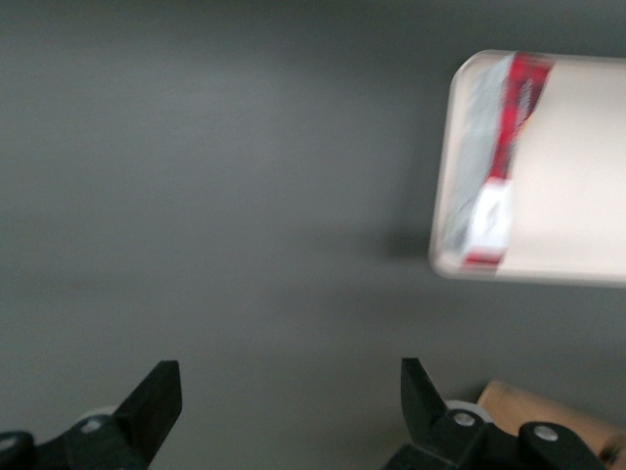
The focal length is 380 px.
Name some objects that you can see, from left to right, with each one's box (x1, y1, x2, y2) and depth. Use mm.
white plastic tray: [430, 51, 626, 283], 475 mm
red and white packet: [448, 53, 554, 268], 397 mm

